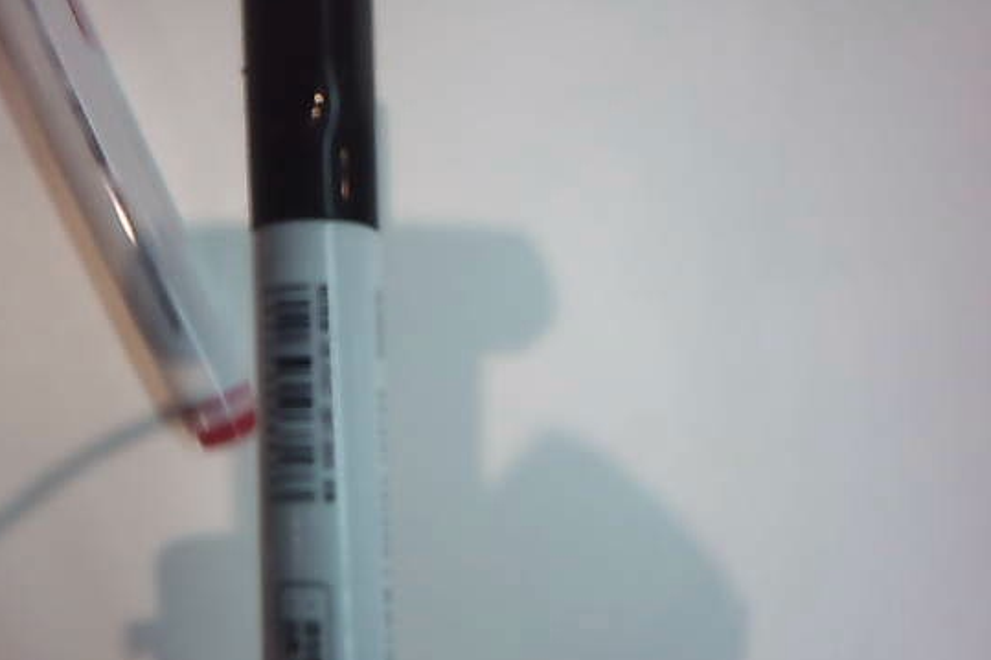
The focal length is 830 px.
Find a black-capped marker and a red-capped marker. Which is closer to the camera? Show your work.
Black-capped marker: at (309, 407), depth ≈ 9.3 cm
Red-capped marker: at (107, 186), depth ≈ 16.1 cm
Compare the depths: 9.3 < 16.1
Answer: black-capped marker
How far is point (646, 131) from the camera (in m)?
0.192
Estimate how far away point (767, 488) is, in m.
0.216
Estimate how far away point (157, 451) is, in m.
0.184
